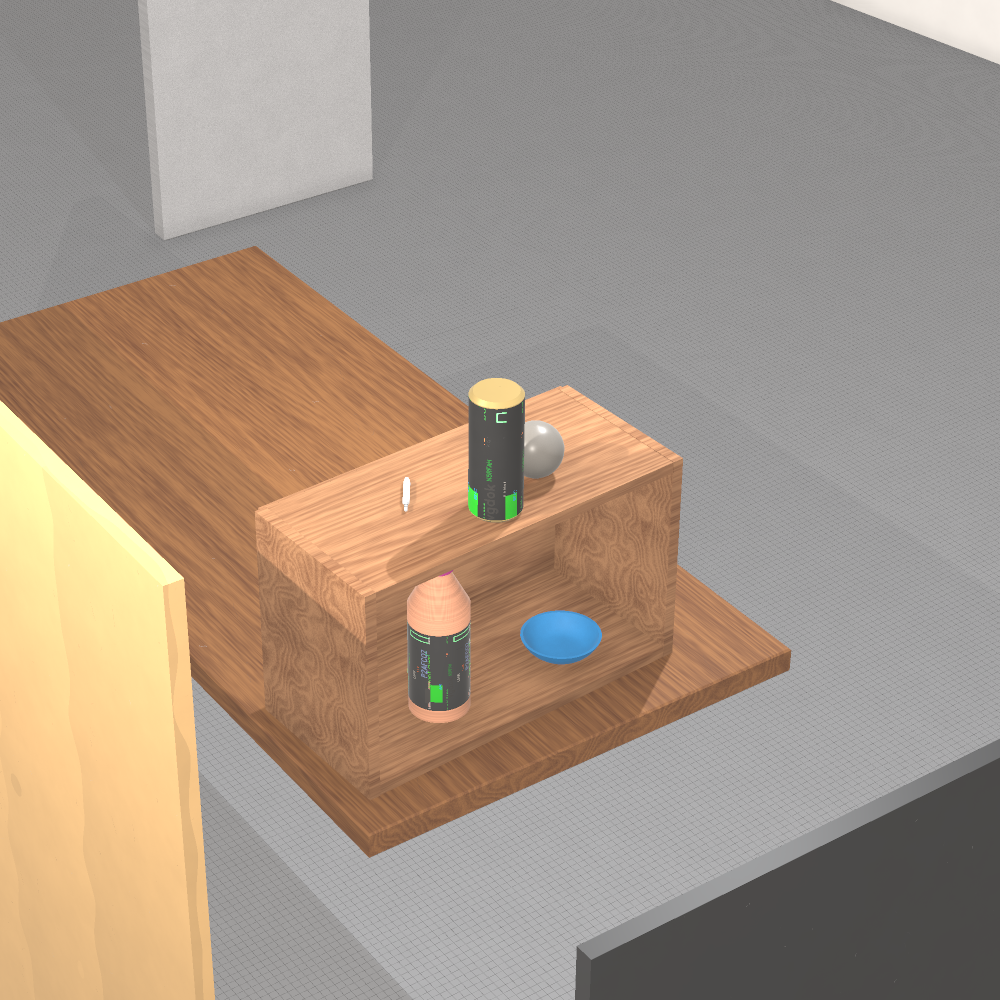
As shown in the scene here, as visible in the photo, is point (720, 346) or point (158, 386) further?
point (720, 346)

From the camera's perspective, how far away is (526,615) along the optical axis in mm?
2679

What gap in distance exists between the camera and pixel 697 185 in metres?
5.406

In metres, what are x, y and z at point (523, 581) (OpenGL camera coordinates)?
(0.025, -0.088, -2.728)

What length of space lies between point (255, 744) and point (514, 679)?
4.231 feet

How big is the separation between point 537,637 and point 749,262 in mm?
2598

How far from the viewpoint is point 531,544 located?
2.709 metres

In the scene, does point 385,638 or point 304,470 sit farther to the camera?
point 304,470

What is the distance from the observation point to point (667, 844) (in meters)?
3.620

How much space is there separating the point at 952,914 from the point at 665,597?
0.444 metres

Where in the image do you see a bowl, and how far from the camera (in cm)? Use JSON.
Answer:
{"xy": [560, 636], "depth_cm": 264.2}

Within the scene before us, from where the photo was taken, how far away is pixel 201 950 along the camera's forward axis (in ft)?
7.622

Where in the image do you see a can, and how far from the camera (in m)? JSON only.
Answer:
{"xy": [496, 449], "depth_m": 2.367}

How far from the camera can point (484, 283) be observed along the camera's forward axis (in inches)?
198.00

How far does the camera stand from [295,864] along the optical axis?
3.578 m

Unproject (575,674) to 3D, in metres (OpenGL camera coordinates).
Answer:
(0.077, -0.179, -2.594)

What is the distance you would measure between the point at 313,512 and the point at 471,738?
0.281m

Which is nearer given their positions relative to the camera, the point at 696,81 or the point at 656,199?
the point at 656,199

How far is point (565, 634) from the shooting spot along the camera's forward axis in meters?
2.643
